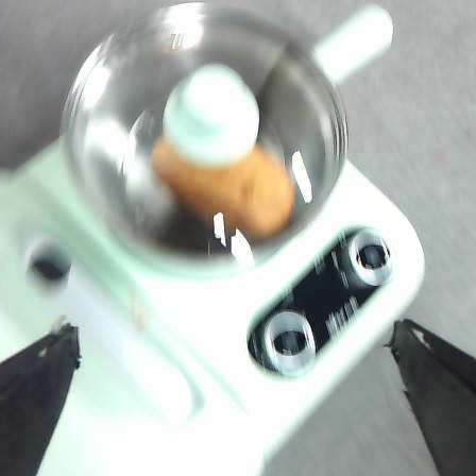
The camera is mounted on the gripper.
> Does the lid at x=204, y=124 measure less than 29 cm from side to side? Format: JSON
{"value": true}
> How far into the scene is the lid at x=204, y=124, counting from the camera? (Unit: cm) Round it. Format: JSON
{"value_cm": 23}
